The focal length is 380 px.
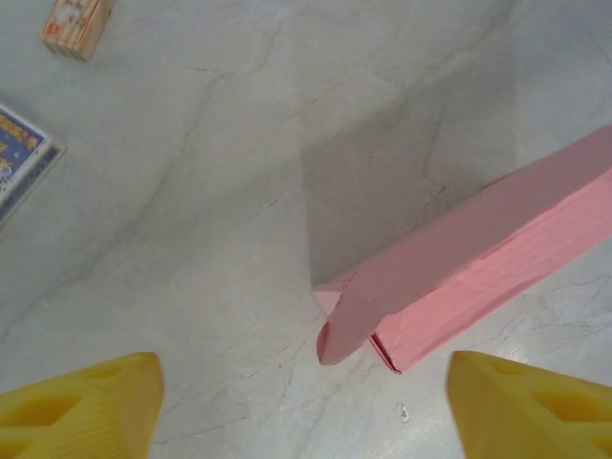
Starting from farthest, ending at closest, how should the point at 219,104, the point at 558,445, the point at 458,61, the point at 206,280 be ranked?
the point at 458,61 > the point at 219,104 > the point at 206,280 > the point at 558,445

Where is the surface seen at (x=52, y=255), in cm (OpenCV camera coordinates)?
(-16.5, 1.7, 24.8)

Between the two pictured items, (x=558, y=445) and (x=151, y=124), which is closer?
(x=558, y=445)

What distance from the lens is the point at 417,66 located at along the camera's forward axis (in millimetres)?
292

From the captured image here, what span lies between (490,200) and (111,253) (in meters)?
0.229

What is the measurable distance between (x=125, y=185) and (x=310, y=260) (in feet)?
0.453

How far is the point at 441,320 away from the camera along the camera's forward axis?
158mm

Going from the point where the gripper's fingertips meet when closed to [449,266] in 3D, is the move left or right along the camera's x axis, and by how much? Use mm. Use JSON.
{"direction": "right", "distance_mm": 51}

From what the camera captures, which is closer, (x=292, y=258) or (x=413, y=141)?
(x=292, y=258)

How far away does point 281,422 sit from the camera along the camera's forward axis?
24.1 cm

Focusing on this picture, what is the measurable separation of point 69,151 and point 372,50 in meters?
0.236

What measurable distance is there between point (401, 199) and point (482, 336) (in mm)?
111

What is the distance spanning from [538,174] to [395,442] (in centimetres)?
18.9

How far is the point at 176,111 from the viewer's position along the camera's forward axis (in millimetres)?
271

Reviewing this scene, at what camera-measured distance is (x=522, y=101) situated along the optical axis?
0.963ft

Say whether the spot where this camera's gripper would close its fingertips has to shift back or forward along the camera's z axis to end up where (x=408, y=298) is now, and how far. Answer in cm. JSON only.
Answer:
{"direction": "forward", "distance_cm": 3.1}

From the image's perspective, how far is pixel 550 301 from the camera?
0.880ft

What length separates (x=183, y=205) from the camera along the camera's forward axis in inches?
10.23

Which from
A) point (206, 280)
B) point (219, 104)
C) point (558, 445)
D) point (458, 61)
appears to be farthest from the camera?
point (458, 61)

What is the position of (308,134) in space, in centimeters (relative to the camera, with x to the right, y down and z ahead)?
(0.6, -7.1, 27.6)

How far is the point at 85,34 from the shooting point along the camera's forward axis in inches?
10.29

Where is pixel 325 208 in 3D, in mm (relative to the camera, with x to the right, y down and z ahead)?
(18, -16, 267)

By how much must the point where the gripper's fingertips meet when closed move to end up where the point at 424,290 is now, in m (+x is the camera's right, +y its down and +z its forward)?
(0.040, -0.015, 0.032)

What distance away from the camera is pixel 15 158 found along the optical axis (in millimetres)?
239

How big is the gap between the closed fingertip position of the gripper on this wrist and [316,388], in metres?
0.169

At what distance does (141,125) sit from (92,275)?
4.32 inches

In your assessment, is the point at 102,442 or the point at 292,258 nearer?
the point at 102,442
